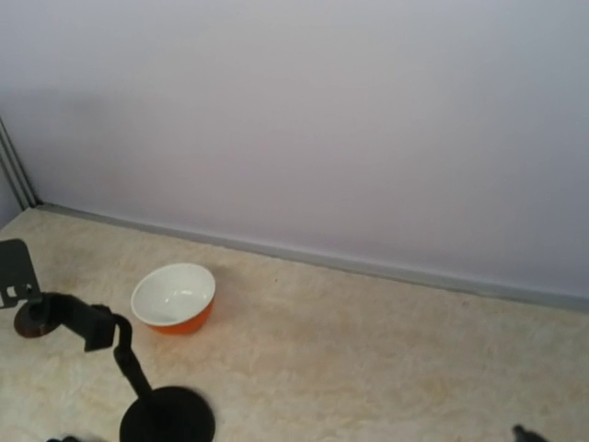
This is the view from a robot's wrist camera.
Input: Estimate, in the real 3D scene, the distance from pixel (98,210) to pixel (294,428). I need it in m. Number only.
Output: 0.639
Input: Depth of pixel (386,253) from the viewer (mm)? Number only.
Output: 709
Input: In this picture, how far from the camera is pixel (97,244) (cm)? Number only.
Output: 82.5
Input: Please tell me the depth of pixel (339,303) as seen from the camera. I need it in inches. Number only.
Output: 25.7
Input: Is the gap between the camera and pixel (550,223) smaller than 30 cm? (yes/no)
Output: no
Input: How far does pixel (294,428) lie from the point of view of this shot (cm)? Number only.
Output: 50.2
